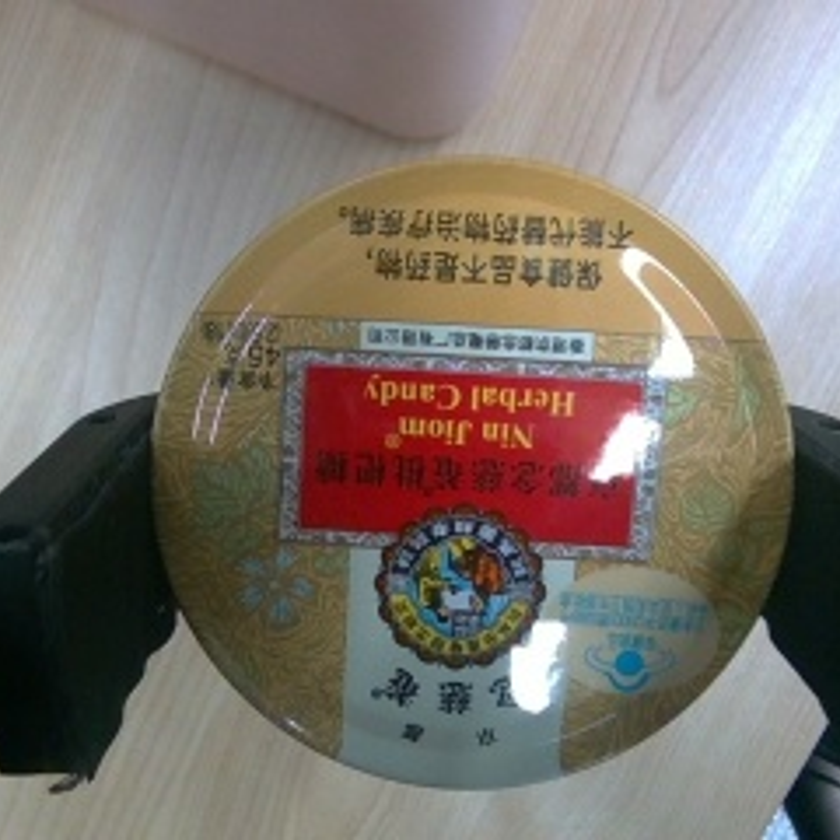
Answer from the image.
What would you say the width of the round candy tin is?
Just about 6.9 cm.

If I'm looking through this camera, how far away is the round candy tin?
Looks like 8.1 cm.

